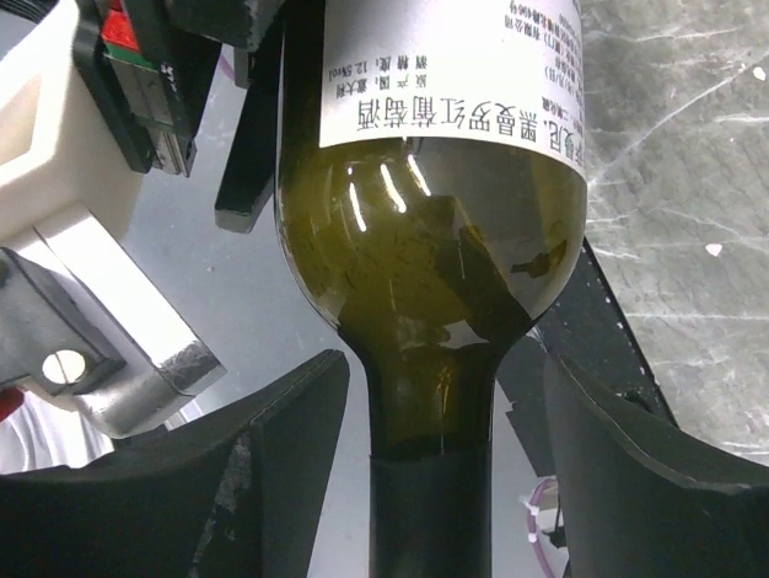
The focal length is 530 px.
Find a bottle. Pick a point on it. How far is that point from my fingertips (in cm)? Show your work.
Where the fingertips would meet: pixel (442, 360), depth ≈ 14.9 cm
Bottle: pixel (433, 187), depth ≈ 10.2 cm
Ahead = object depth - fingertip depth = 10.2 - 14.9 = -4.7 cm
Right of the fingertips ≈ 0.0 cm
Down from the fingertips ≈ -3.9 cm
Distance = √(ahead² + right² + down²) = √((-4.7)² + 0.0² + (-3.9)²) = 6.1 cm
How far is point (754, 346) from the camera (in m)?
0.36
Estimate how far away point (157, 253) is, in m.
0.56
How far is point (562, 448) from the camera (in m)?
0.12
